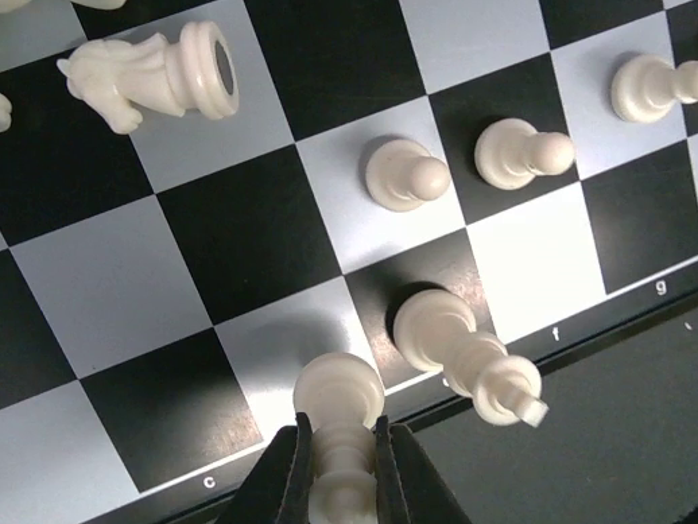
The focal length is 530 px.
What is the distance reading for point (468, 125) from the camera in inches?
4.79

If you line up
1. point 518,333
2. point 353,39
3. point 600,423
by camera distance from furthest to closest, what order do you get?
point 600,423 > point 518,333 > point 353,39

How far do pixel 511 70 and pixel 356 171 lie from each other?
4.3 cm

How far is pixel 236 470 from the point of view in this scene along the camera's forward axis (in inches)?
4.98

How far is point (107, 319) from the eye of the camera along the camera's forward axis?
114 mm

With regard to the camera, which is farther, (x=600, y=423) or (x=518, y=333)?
(x=600, y=423)

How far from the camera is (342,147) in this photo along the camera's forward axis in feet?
0.383

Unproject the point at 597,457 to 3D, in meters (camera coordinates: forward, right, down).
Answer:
(0.167, 0.079, 0.062)

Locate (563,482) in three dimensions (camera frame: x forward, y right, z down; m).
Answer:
(0.166, 0.068, 0.070)

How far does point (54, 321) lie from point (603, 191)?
132 mm

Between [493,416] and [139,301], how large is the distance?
7.7cm

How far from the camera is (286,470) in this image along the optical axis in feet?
0.232

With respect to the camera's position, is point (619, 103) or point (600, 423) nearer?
point (619, 103)

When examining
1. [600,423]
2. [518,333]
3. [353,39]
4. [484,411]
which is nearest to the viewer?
[484,411]

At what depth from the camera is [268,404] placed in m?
0.125

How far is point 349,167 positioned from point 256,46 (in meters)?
0.032

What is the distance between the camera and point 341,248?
12.1cm

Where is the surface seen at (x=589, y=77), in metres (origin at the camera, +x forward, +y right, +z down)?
(0.126, 0.057, -0.044)

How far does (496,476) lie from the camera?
6.31 inches

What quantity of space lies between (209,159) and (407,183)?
4.2 centimetres

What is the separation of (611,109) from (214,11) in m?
0.094

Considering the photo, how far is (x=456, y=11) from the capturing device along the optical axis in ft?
0.381

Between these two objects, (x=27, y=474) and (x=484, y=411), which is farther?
(x=27, y=474)
